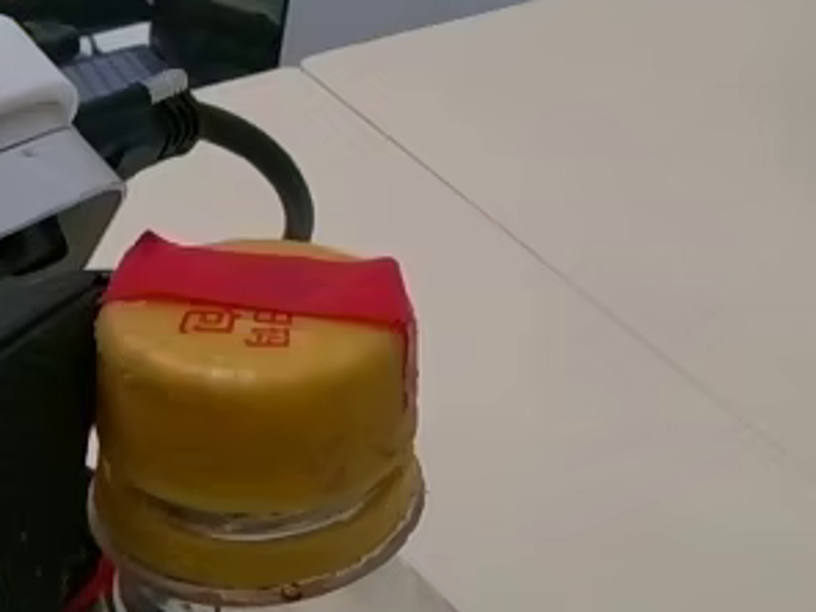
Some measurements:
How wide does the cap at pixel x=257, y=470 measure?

2.7 centimetres

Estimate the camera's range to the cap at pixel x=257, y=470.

8.7 centimetres

